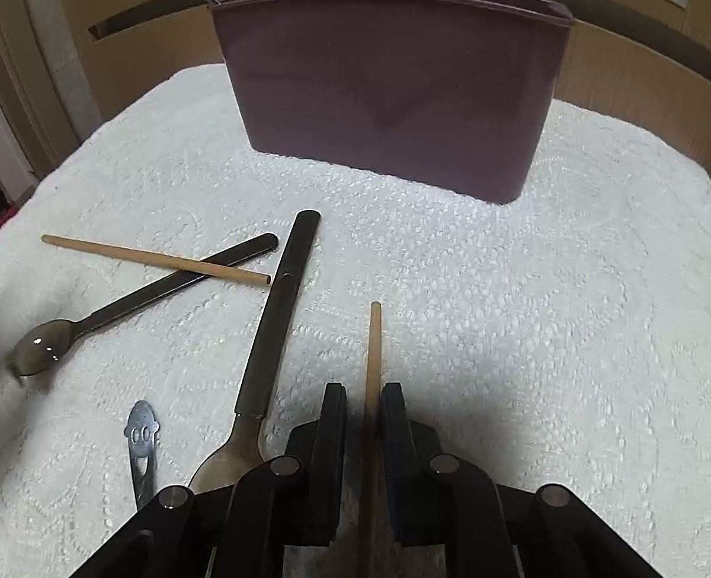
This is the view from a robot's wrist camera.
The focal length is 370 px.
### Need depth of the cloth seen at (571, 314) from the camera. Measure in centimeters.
Approximately 13.8 cm.

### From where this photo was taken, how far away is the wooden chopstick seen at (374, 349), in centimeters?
13.6 cm.

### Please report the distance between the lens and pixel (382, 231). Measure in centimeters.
Approximately 17.2 cm.

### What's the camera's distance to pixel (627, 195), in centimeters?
The camera is 18.2 cm from pixel (627, 195).

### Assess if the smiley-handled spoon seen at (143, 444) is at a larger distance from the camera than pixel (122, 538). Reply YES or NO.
YES.

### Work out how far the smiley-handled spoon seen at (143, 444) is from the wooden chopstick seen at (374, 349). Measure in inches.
It's about 3.9 in.

